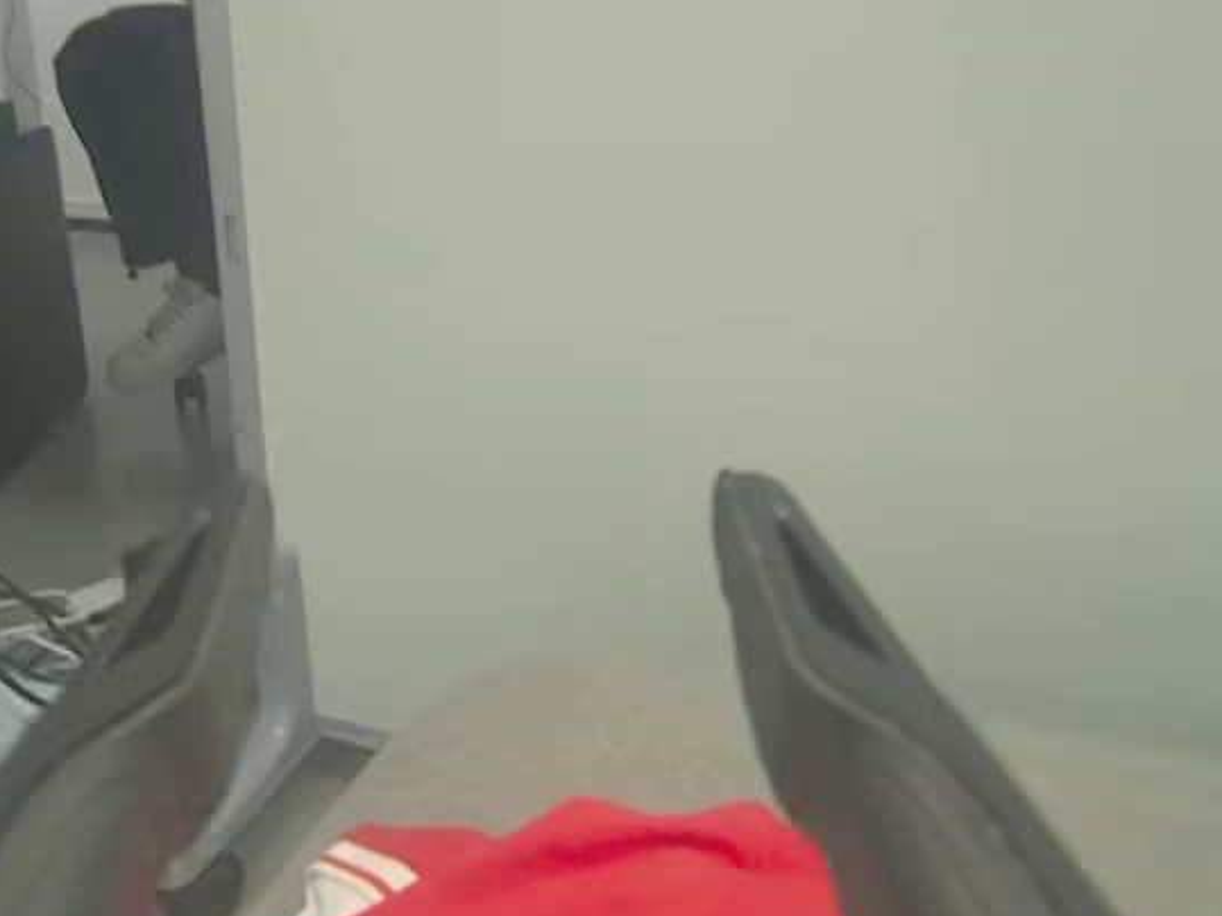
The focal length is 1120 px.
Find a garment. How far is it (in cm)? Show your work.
Position in the image: (132, 46)
Edge pixels: (120, 10), (148, 267)
Apparent size = sqrt((148 - 120)^2 + (267 - 10)^2) = 259 px
Actual size: about 34.4 cm
Depth = focal length * actual size / apparent size = 1120 * 34.4 / 259 = 148.8 cm
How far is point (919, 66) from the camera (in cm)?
62.1
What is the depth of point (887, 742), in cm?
7.4
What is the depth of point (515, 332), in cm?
76.3
